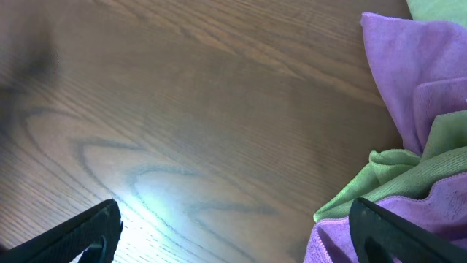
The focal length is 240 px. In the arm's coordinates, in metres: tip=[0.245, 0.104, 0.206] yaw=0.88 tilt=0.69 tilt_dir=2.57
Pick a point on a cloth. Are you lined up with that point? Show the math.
Cloth: at (436, 212)
Going straight down, the gripper lands at: (248, 200)
Offset right in the picture ≈ 0.179 m
Offset up in the picture ≈ -0.008 m
Picture right, in the arm's axes = (cos(yaw), sin(yaw)) = (cos(0.88), sin(0.88)) = (0.637, 0.771)
Picture up, in the arm's axes = (-sin(yaw), cos(yaw)) = (-0.771, 0.637)
Move = offset right · picture right + offset up · picture up = 0.179 · (0.637, 0.771) + (-0.008) · (-0.771, 0.637) = (0.120, 0.133) m
New position = tip + move = (0.245, 0.104) + (0.120, 0.133) = (0.365, 0.237) m
Distance to move = √(0.120² + 0.133²) = 0.179 m
Lined up (within 0.02 m)? 0.179 ≥ 0.02, so no
